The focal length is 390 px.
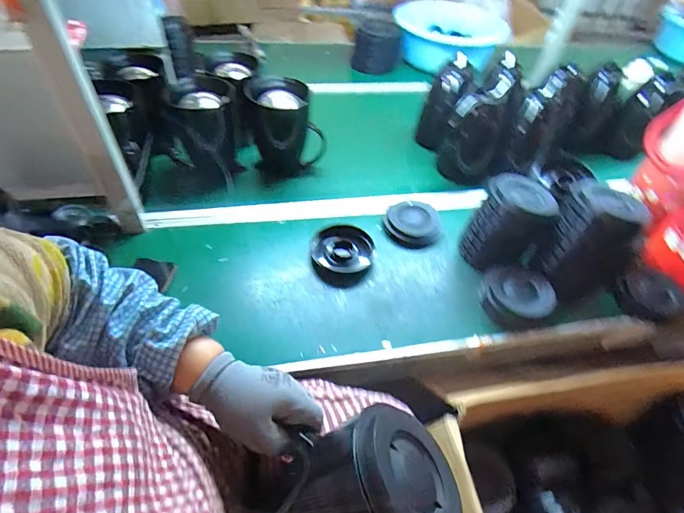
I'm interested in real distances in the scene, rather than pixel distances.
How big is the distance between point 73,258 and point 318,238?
17.45 inches

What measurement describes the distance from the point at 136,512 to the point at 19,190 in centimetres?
67.2

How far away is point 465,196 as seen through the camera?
0.887 metres

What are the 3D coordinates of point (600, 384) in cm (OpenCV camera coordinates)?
(44.4, 22.0, 66.7)

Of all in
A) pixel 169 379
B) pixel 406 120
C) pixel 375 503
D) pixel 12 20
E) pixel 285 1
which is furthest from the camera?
pixel 285 1

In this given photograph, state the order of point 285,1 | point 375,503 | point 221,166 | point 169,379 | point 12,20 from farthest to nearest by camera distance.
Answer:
1. point 285,1
2. point 221,166
3. point 12,20
4. point 169,379
5. point 375,503

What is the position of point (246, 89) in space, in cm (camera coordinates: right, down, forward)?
(-20.1, -35.3, 82.2)

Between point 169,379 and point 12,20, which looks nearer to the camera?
point 169,379

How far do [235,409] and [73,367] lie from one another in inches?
6.27

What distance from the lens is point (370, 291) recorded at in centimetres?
70.9

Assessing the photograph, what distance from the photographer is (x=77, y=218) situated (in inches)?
28.68

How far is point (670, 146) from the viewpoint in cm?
77.3

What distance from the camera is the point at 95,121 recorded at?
59.0cm

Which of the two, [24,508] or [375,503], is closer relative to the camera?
[24,508]

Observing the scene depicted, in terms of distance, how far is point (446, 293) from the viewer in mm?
759

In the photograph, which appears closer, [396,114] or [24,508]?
[24,508]

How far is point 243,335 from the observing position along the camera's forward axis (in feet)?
2.082

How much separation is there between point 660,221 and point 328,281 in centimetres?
71.2

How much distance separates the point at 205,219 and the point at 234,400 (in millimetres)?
502

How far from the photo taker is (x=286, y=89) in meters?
0.814

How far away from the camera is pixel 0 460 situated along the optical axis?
0.610ft

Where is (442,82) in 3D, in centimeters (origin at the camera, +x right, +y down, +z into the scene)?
(23.9, -41.1, 91.8)

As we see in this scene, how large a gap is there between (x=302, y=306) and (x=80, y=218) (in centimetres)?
45.4
